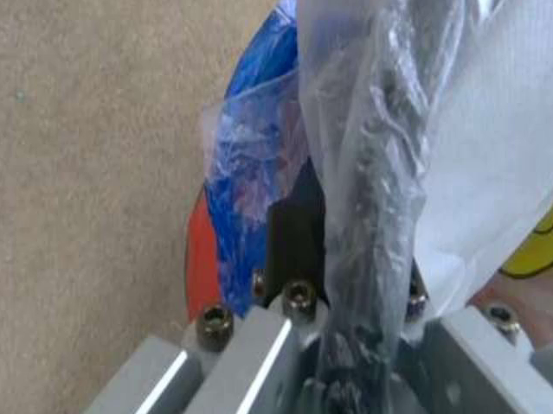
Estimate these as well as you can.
[request] Estimate how far from the lens pixel <136, 95> is.
[reply] 37.7 centimetres
[request] distance camera pixel <251, 176>
[reply] 16.8 centimetres
[request] Calculate the distance from pixel <102, 99> to pixel <136, 95>.
[reply] 2.9 centimetres
[request] Tell me the distance from the viewpoint to pixel <253, 189>.
[reply] 16.8 centimetres
[request] How far is pixel <43, 3> from me, looking through this camera?
[reply] 34.4 centimetres
[request] Report the depth value at pixel <176, 294>.
[reply] 37.5 centimetres
